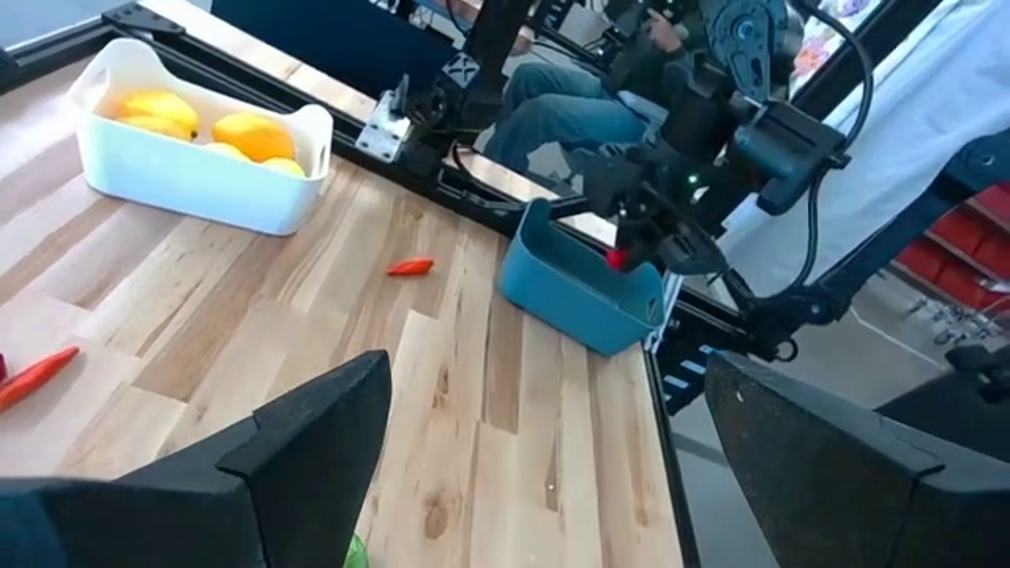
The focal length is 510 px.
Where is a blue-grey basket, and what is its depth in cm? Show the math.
Location: (597, 302)
Edges: (513, 240), (652, 327)
Size in pixels = sqrt((652 - 513)^2 + (327 - 240)^2) = 164 px
True size: about 19.3 cm
Depth = focal length * true size / size in pixels = 510 * 19.3 / 164 = 60.0 cm
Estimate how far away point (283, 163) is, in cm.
50.3
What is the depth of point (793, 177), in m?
0.389
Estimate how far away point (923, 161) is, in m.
2.257
